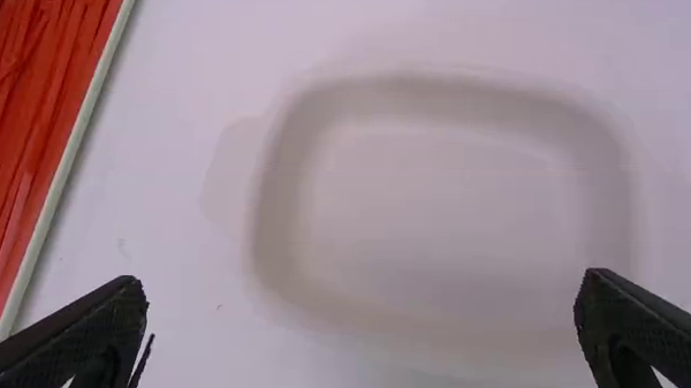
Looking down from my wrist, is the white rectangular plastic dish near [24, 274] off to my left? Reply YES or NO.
YES

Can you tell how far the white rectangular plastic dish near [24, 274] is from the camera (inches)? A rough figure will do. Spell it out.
eleven inches

